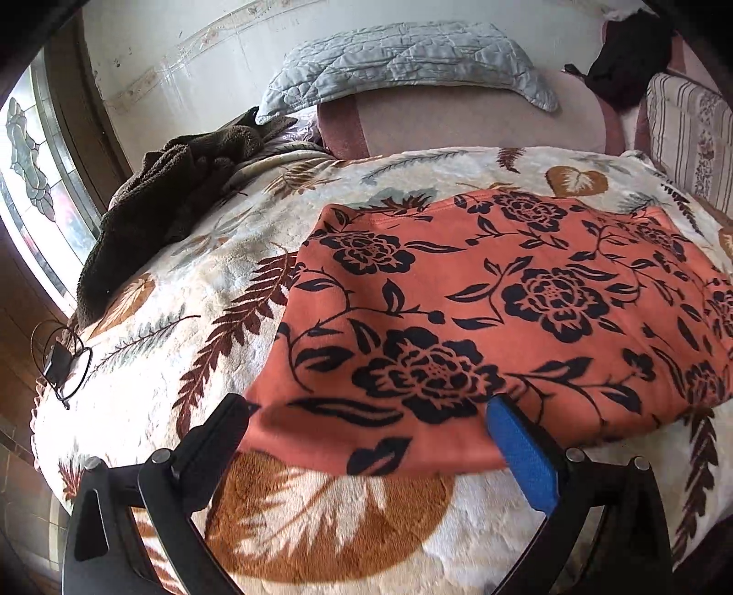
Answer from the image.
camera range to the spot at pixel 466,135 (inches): 19.1
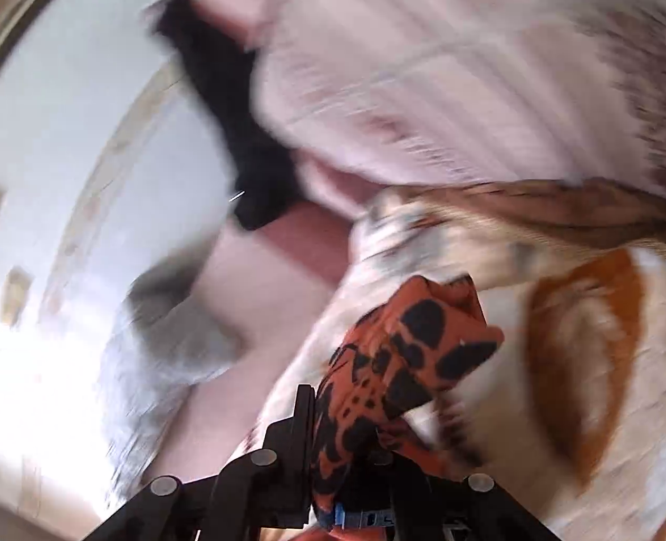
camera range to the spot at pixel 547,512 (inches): 4.7
